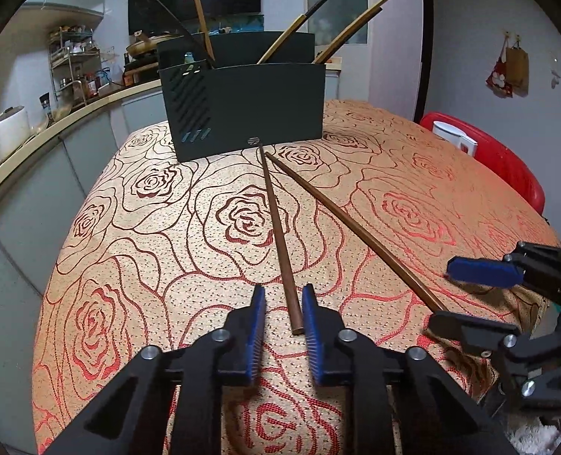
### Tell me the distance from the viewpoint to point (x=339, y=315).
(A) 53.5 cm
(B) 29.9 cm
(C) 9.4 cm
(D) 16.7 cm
(C)

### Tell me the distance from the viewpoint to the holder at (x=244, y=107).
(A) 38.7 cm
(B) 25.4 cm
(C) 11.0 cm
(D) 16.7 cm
(B)

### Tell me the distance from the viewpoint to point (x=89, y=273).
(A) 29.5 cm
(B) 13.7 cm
(B)

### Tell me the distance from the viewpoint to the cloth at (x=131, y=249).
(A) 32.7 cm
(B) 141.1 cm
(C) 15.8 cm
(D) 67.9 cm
(C)

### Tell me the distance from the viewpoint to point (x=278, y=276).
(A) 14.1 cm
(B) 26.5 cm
(A)

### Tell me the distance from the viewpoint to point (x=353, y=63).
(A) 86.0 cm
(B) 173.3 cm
(A)

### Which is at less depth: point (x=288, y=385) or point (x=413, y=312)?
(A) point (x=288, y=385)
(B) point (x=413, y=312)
(A)

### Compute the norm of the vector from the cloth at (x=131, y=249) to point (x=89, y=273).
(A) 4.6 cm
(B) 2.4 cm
(A)

